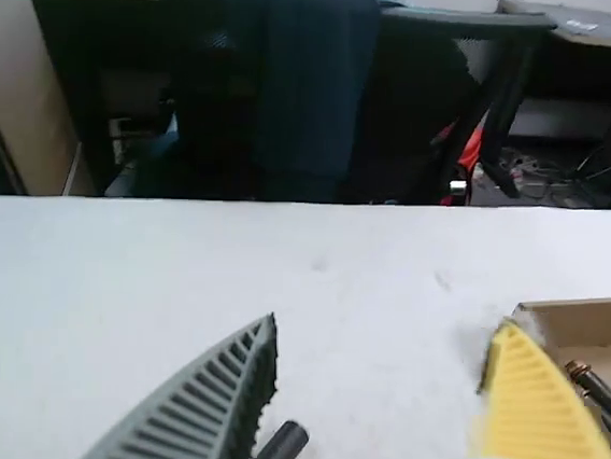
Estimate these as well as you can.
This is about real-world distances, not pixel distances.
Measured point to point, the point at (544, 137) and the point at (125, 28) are 192 cm apart.
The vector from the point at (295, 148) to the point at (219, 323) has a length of 37 cm.
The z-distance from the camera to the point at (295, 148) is 68 cm.
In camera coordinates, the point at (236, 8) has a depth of 60 cm.
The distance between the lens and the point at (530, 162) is 218 cm.
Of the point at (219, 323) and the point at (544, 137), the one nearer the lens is the point at (219, 323).
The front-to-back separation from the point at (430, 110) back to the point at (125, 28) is 91 cm.
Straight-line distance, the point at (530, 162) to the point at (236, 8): 193 cm.
